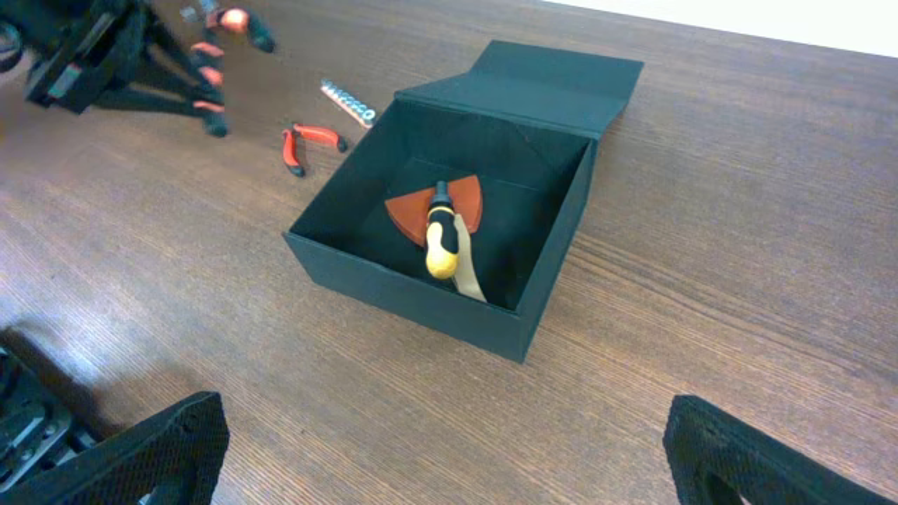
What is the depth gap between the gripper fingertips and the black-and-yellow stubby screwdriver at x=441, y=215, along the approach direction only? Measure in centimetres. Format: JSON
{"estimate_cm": 29.8}
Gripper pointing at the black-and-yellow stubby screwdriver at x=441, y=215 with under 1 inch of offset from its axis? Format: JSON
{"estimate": false}
